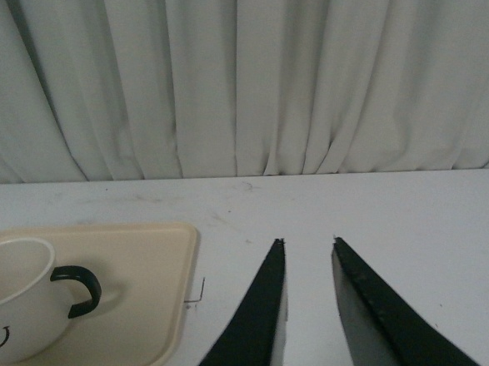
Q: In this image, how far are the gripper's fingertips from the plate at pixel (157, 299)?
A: About 13.7 in.
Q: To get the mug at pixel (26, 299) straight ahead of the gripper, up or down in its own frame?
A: Down.
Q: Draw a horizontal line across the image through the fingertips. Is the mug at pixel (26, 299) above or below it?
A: Below.
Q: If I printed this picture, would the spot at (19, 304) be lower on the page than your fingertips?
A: Yes.
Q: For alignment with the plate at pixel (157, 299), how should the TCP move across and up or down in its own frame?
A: 5.4 in left / 10.2 in down.
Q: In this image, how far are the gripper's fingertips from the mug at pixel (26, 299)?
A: About 11.8 in.
